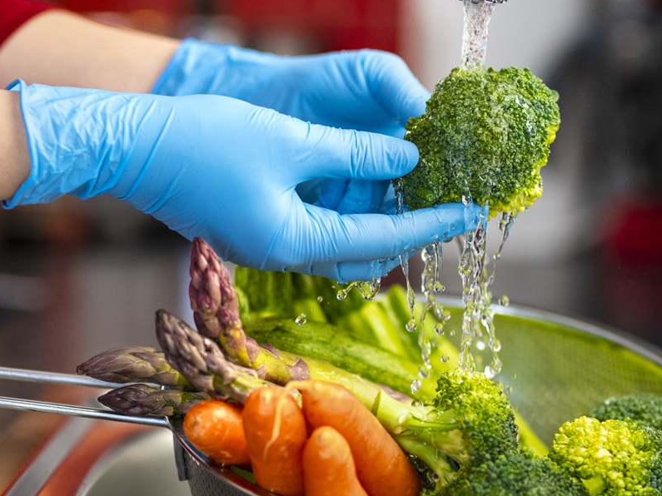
Q1. What's the straight distance from the perforated colander at x=545, y=398 over to the orange carrot at x=372, y=456?
A1. 16.5 cm.

Q2. Now determine: the asparagus spear at x=244, y=378 or the perforated colander at x=545, y=398, which is farther from the camera?
A2. The perforated colander.

Q3. Tell me the distance between the blue nitrile glove at x=228, y=176 and the asparagus spear at x=244, y=378.
A3. 9.6 cm.

